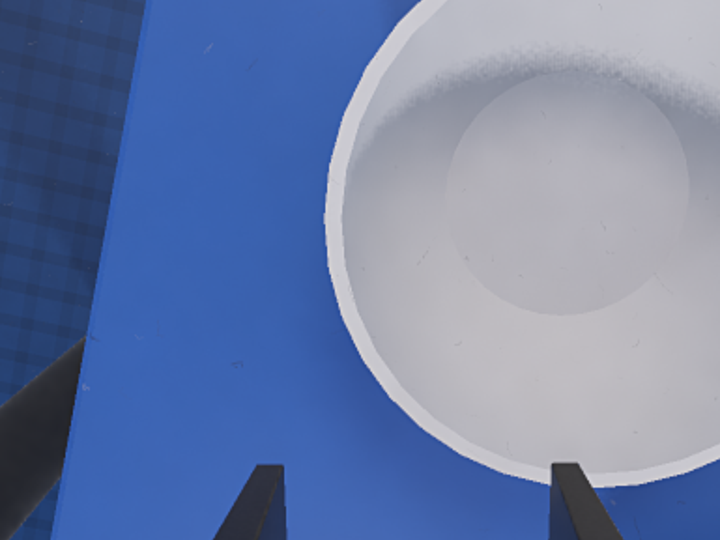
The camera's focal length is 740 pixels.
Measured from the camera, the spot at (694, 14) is 140 millimeters away.
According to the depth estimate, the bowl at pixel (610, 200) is 165 millimeters from the camera.
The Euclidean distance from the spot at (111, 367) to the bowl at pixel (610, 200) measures 123 millimeters.
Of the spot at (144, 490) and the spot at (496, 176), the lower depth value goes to the spot at (496, 176).
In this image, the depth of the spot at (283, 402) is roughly 183 millimeters.
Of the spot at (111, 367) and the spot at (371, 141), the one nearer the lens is the spot at (371, 141).
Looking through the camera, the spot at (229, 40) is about 163 millimeters away.
